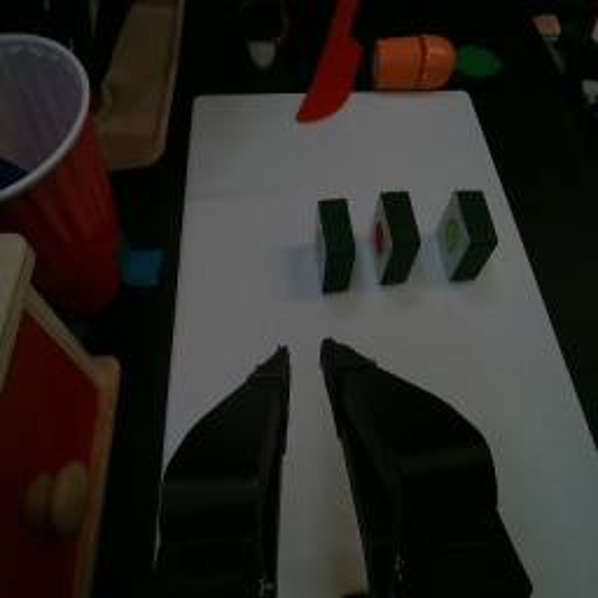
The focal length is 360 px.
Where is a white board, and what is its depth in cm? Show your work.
Position in the image: (487, 346)
Edge pixels: (174, 344), (557, 344)
Size in pixels = 557 − 174 = 383 px
Actual size ≈ 24.9 cm
Depth = focal length × actual size / size in pixels = 360 × 24.9 / 383 = 23.4 cm
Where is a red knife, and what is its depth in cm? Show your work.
Position in the image: (332, 82)
Edge pixels: (322, 58), (357, 71)
Size in pixels = √((357 − 322)² + (71 − 58)²) = 37 px
Actual size ≈ 3.4 cm
Depth = focal length × actual size / size in pixels = 360 × 3.4 / 37 = 33.1 cm
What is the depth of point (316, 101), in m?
0.312
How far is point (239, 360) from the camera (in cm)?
22.4
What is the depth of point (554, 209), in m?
0.278
